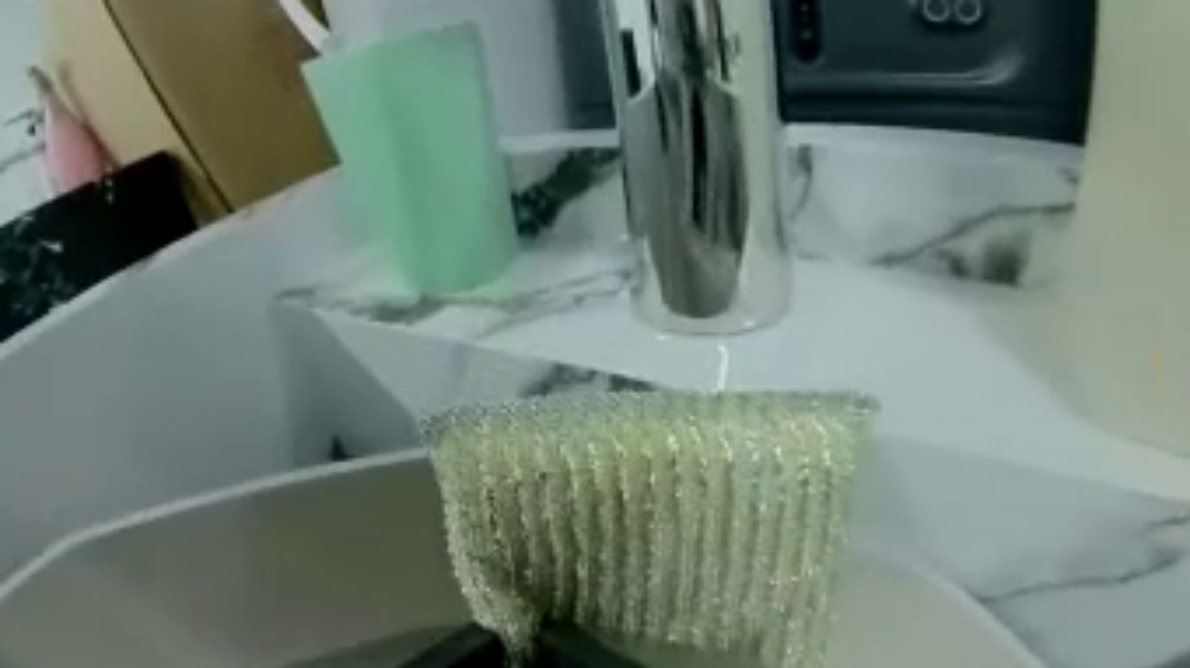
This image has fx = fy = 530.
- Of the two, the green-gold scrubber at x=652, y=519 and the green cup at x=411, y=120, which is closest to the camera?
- the green-gold scrubber
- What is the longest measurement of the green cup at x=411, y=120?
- 3.6 inches
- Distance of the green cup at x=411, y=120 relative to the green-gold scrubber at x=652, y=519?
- 5.8 inches
